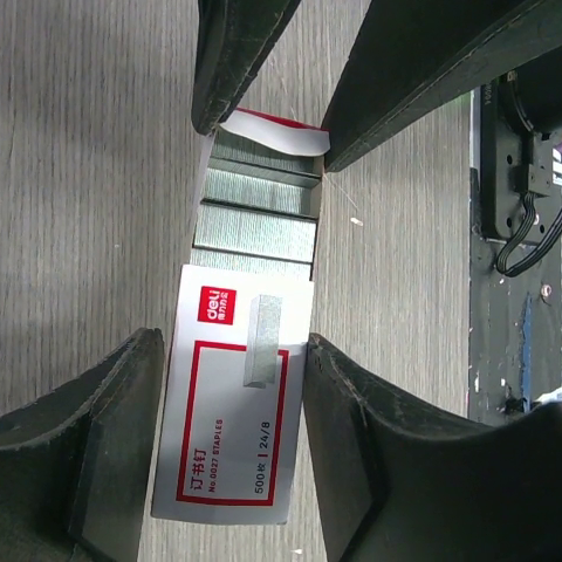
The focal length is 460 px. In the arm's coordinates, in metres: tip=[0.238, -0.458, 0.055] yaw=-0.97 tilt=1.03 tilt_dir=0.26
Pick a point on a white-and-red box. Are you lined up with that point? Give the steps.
White-and-red box: pixel (228, 439)
Going straight down, the gripper lands at: (228, 339)
Offset right in the picture ≈ -0.011 m
Offset up in the picture ≈ -0.025 m
Picture right, in the arm's axes = (cos(yaw), sin(yaw)) = (cos(-0.97), sin(-0.97)) = (0.565, -0.825)
Picture up, in the arm's axes = (-sin(yaw), cos(yaw)) = (0.825, 0.565)
Move = offset right × picture right + offset up × picture up = -0.011 × (0.565, -0.825) + (-0.025) × (0.825, 0.565) = (-0.027, -0.005) m
Goal = tip + move = (0.238, -0.458) + (-0.027, -0.005) = (0.211, -0.463) m
Length of the move = √((-0.027)² + (-0.005)²) = 0.027 m
Lined up (within 0.02 m)? 0.027 ≥ 0.02, so no
